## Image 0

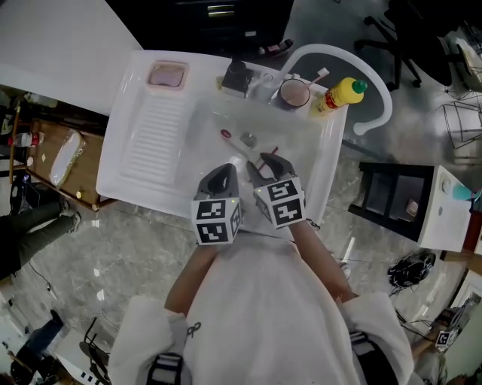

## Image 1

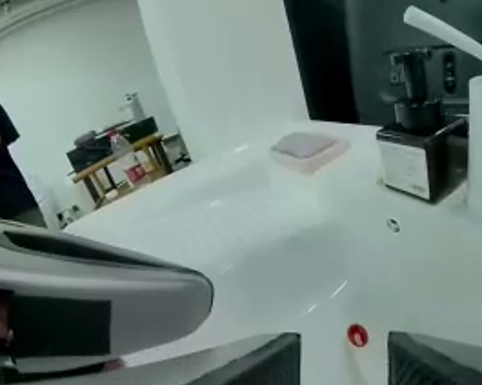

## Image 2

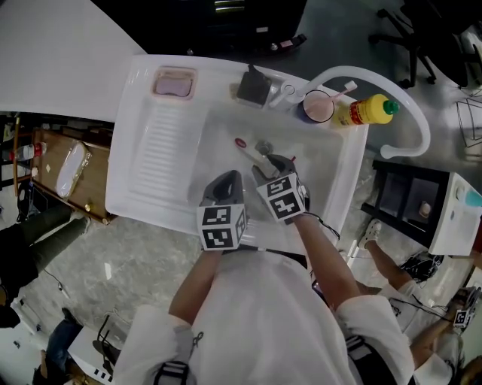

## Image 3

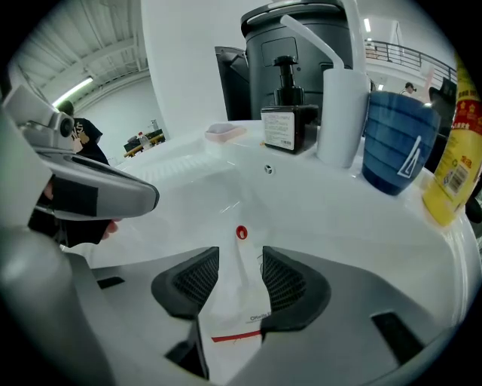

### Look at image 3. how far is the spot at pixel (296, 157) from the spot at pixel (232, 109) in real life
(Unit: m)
0.774 m.

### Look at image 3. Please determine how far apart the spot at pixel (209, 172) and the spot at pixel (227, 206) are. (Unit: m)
0.091 m.

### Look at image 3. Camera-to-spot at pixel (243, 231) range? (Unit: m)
0.224 m.

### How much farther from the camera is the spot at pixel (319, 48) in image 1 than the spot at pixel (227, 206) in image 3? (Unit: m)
0.580 m.

